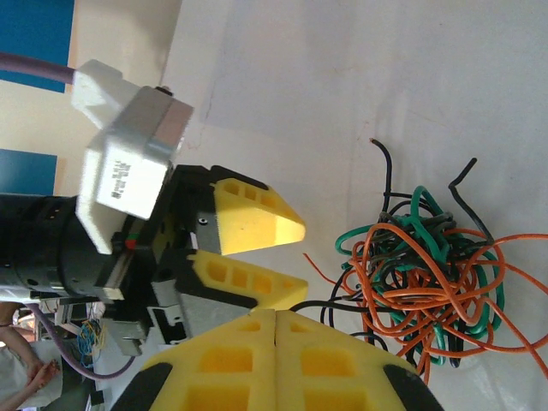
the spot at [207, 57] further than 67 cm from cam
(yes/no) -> no
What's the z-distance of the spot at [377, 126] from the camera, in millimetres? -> That's 203 mm.
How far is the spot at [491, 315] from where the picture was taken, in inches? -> I'd say 5.7 in.
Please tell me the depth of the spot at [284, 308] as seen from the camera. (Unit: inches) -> Roughly 6.4 in from the viewpoint.
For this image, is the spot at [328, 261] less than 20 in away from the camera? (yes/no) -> yes
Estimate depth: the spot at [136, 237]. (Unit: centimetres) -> Roughly 16.4 cm.
